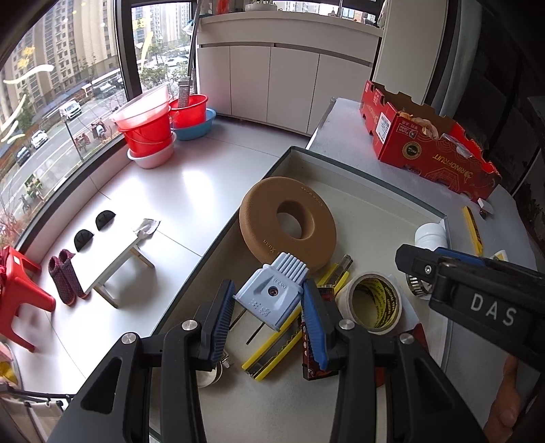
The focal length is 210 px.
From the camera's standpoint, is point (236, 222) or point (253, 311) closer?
point (253, 311)

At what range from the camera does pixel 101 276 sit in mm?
502

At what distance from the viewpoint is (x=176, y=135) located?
3.921 ft

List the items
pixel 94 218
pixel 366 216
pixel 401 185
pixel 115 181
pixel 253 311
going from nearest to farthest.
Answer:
pixel 253 311 → pixel 366 216 → pixel 401 185 → pixel 94 218 → pixel 115 181

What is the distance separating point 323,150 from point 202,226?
0.68 m

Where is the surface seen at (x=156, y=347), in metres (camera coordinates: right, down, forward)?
(-0.046, 0.047, 0.068)

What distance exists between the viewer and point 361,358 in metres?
0.06

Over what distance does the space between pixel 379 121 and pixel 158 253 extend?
0.84m

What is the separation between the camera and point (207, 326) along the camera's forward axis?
7.7 centimetres

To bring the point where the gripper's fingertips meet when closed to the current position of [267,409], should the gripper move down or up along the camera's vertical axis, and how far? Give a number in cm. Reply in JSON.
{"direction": "down", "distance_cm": 8.8}

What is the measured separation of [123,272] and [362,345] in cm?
90.4

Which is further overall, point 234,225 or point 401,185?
point 401,185

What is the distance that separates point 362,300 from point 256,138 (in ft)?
4.26

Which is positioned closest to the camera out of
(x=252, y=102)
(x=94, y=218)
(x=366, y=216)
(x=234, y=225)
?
(x=234, y=225)

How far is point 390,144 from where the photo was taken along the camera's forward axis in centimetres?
26.0

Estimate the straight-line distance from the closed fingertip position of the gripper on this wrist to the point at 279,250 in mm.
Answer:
28

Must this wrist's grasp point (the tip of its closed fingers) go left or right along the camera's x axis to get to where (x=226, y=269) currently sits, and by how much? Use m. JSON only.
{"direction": "left", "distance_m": 0.032}

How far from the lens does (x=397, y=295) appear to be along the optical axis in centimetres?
12.8

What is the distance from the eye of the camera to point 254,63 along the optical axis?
0.96m

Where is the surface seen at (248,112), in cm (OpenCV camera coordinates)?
(-13.5, -83.0, 127.7)

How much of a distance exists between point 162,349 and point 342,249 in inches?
6.53

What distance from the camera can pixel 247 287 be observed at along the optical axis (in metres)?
0.11

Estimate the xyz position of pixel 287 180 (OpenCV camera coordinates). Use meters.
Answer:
(0.017, -0.044, 0.175)

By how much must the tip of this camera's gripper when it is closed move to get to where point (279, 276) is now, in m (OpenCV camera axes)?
(0.007, -0.010, -0.016)

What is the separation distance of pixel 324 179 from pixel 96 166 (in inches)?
51.97

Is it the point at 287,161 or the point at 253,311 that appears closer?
the point at 253,311

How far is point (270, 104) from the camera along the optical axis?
1156 millimetres
